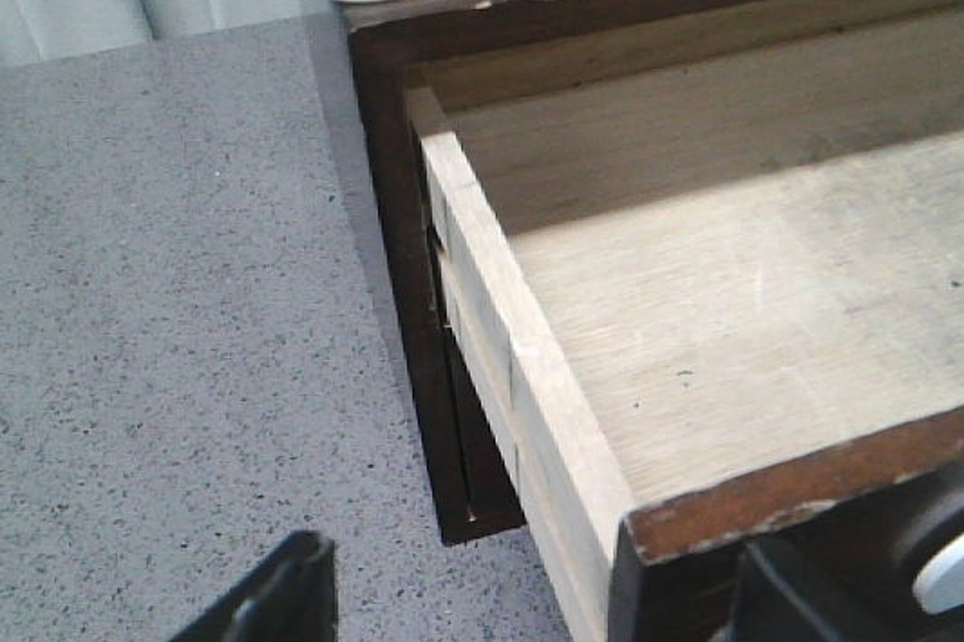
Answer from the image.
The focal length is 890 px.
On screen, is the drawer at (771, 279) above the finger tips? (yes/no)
yes
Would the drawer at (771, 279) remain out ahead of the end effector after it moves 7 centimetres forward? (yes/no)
yes
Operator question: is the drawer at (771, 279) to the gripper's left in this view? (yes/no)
no
